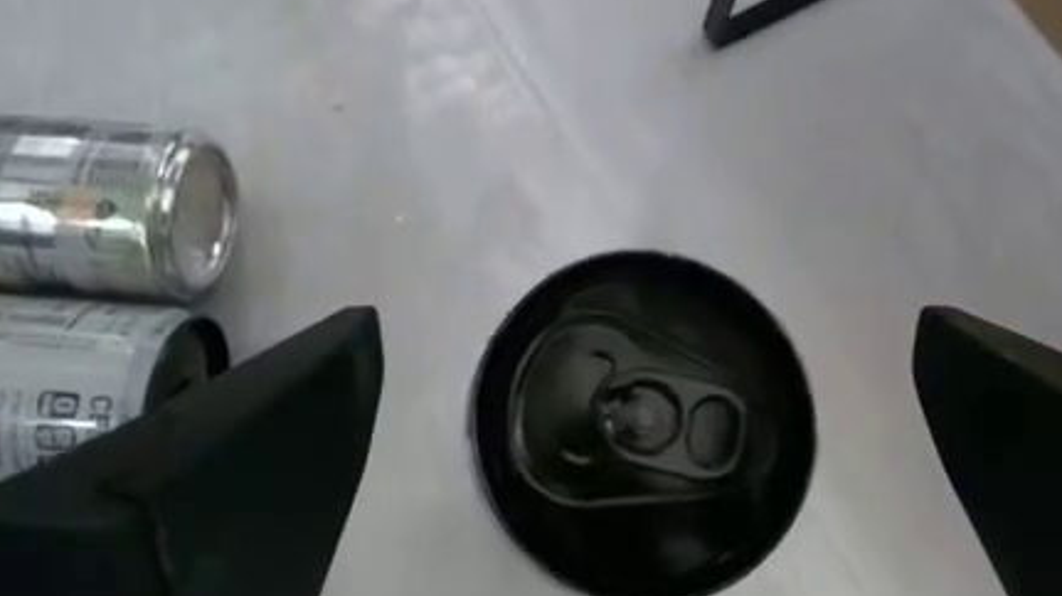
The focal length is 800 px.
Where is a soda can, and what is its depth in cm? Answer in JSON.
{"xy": [11, 203], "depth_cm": 23.4}
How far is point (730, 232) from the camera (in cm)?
30.0
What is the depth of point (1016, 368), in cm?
8.8
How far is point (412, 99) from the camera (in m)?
0.314
